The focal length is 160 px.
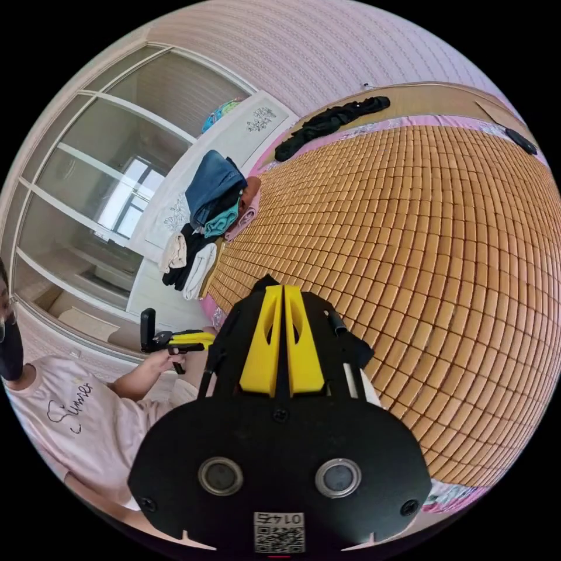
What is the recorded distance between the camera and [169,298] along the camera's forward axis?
124.1 centimetres

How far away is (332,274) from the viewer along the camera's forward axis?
33.9 cm

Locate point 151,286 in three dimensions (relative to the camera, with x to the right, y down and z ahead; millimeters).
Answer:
(-1101, 1, 1127)

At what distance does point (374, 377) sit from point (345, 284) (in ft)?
0.59

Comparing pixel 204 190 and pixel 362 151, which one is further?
pixel 204 190

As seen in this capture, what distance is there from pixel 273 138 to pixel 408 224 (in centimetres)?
157.1

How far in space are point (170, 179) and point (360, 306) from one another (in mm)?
1393

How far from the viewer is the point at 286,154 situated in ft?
2.66

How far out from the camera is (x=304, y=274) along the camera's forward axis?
393mm

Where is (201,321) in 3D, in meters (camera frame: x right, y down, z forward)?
(-0.788, 0.344, 1.476)

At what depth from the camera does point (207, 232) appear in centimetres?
76.6

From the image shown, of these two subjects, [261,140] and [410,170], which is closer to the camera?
[410,170]

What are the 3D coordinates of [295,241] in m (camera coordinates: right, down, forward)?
(0.038, -0.130, 0.465)

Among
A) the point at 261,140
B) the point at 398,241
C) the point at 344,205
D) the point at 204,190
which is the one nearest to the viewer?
the point at 398,241

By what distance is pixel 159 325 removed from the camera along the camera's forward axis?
125.4cm

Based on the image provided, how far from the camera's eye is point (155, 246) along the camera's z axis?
3.183 ft

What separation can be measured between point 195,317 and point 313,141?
1.67 meters

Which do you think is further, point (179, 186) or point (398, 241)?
point (179, 186)

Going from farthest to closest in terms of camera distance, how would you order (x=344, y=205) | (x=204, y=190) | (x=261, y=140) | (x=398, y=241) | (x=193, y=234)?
(x=261, y=140)
(x=193, y=234)
(x=204, y=190)
(x=344, y=205)
(x=398, y=241)

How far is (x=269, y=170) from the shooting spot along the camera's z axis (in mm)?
939

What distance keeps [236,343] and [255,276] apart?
0.46 m

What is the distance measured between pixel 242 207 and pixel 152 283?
3.464ft

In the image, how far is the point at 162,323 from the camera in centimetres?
126.2
